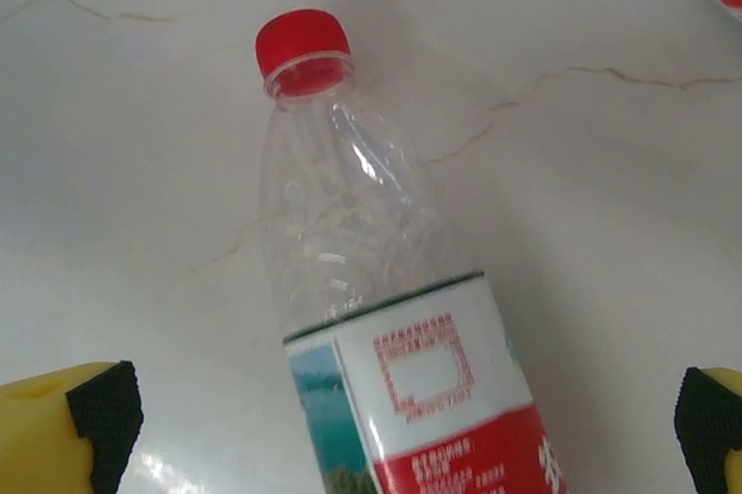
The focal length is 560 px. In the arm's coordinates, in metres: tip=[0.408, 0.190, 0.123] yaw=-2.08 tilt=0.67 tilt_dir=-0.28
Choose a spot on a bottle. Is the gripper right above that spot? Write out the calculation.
Bottle: pixel (425, 429)
Where the gripper would land: (440, 359)
Error right in the picture ~ -0.004 m
Error up in the picture ~ -0.017 m
Picture right, in the arm's axes = (cos(yaw), sin(yaw)) = (cos(-2.08), sin(-2.08)) = (-0.487, -0.873)
Picture up, in the arm's axes = (-sin(yaw), cos(yaw)) = (0.873, -0.487)
Move = error right * picture right + error up * picture up = -0.004 * (-0.487, -0.873) + (-0.017) * (0.873, -0.487) = (-0.013, 0.012) m
Goal = tip + move = (0.408, 0.190) + (-0.013, 0.012) = (0.395, 0.202) m
Length of the move = sqrt((-0.013)**2 + 0.012**2) = 0.018 m
Lined up (within 0.02 m)? 0.018 < 0.02, so yes
